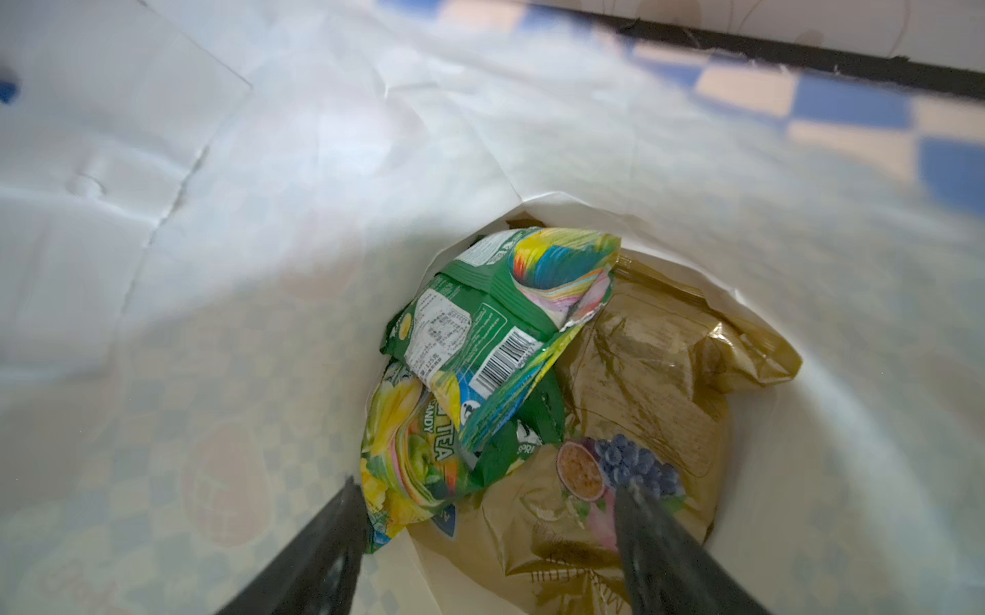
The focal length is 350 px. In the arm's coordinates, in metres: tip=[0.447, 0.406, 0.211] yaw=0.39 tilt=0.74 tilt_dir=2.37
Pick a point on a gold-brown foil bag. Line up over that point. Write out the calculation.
Gold-brown foil bag: at (654, 362)
Going straight down, the gripper lands at: (557, 435)
Gap right in the image ≈ 0.058 m
Gap up in the image ≈ 0.040 m
Image right, in the arm's axes = (cos(yaw), sin(yaw)) = (cos(0.39), sin(0.39)) = (0.925, 0.380)
Image up, in the arm's axes = (-sin(yaw), cos(yaw)) = (-0.380, 0.925)
Move = gap right × image right + gap up × image up = 0.058 × (0.925, 0.380) + 0.040 × (-0.380, 0.925) = (0.038, 0.059) m
Target = tip + move = (0.447, 0.406) + (0.038, 0.059) = (0.485, 0.465) m
Length of the move = √(0.038² + 0.059²) = 0.070 m
Already lined up (within 0.02 m)? 0.070 ≥ 0.02, so no
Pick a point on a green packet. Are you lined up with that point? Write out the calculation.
Green packet: at (418, 475)
Going straight down, the gripper lands at: (557, 435)
Gap right in the image ≈ -0.070 m
Gap up in the image ≈ -0.017 m
Image right, in the arm's axes = (cos(yaw), sin(yaw)) = (cos(0.39), sin(0.39)) = (0.925, 0.380)
Image up, in the arm's axes = (-sin(yaw), cos(yaw)) = (-0.380, 0.925)
Move = gap right × image right + gap up × image up = -0.070 × (0.925, 0.380) + (-0.017) × (-0.380, 0.925) = (-0.058, -0.042) m
Target = tip + move = (0.447, 0.406) + (-0.058, -0.042) = (0.389, 0.364) m
Length of the move = √((-0.058)² + (-0.042)²) = 0.072 m
Lined up (within 0.02 m)? 0.072 ≥ 0.02, so no
